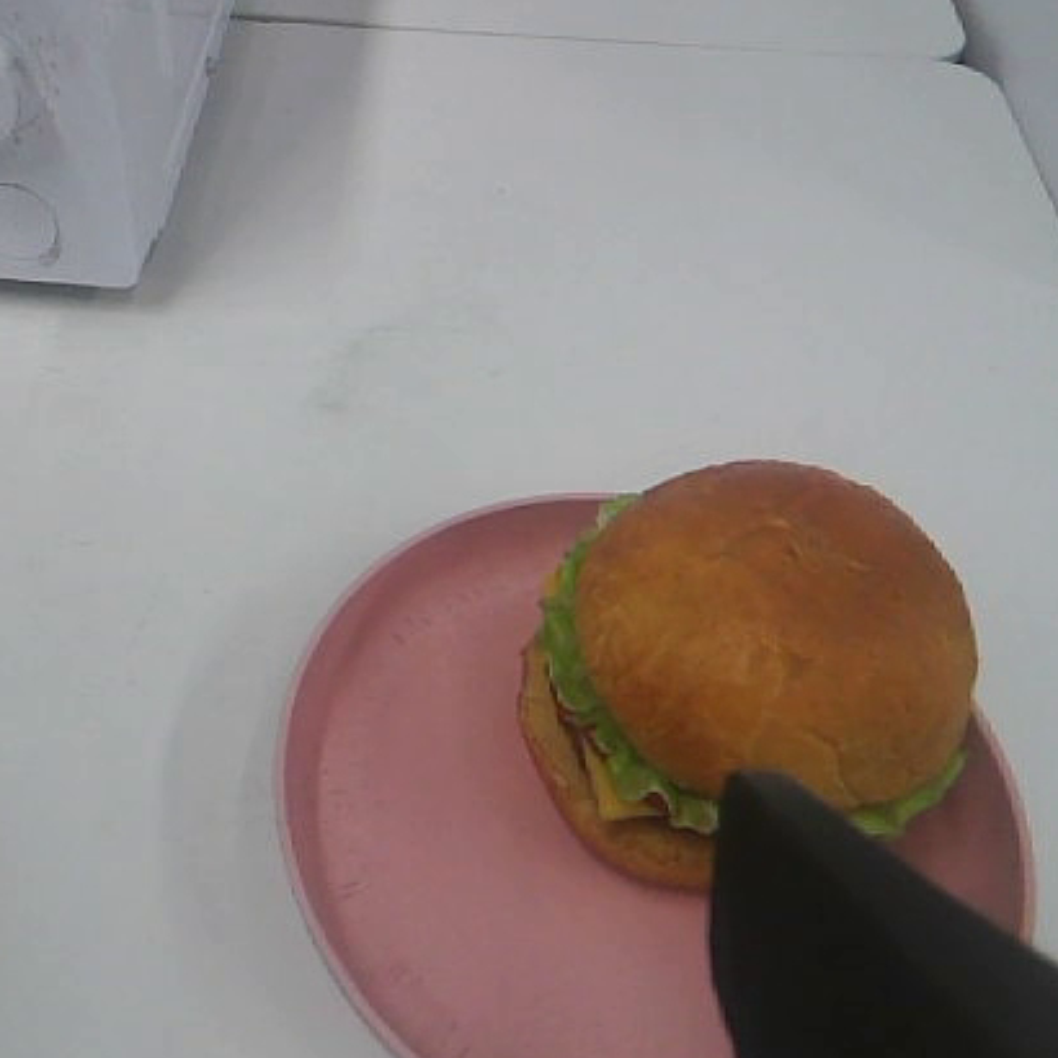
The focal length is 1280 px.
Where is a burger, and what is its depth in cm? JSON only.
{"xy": [752, 612], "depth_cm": 31.6}
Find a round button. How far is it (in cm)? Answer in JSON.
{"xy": [14, 223], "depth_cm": 50.2}
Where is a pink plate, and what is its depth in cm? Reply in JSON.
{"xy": [535, 979], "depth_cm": 35.3}
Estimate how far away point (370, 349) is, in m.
0.527
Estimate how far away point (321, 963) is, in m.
0.360
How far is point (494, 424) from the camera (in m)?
0.500
